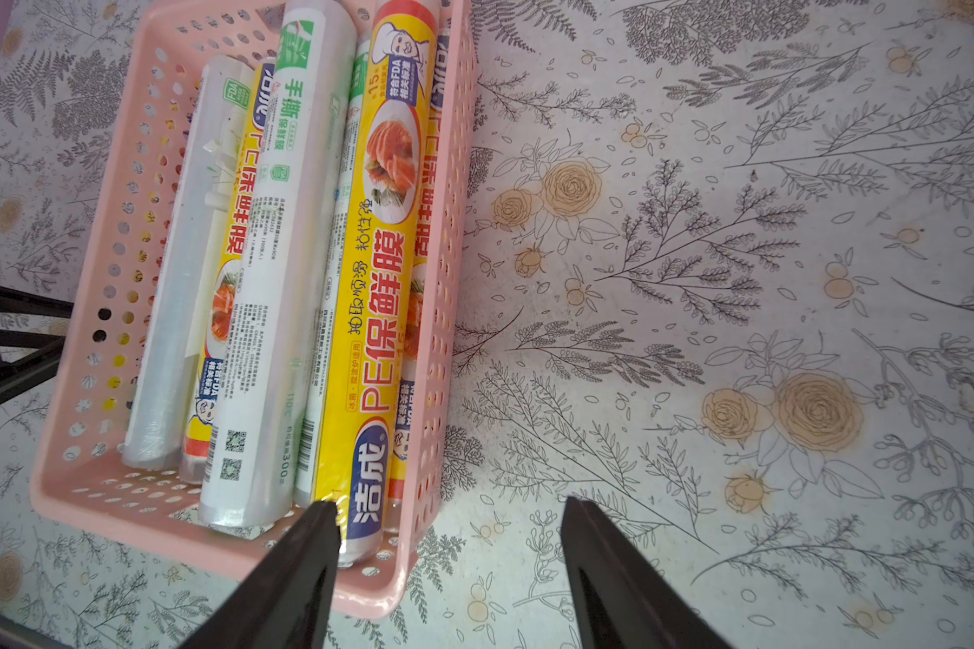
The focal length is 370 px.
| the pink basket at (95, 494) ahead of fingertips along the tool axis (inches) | 4 |
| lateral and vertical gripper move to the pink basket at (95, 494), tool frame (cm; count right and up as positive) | -23, -11 |
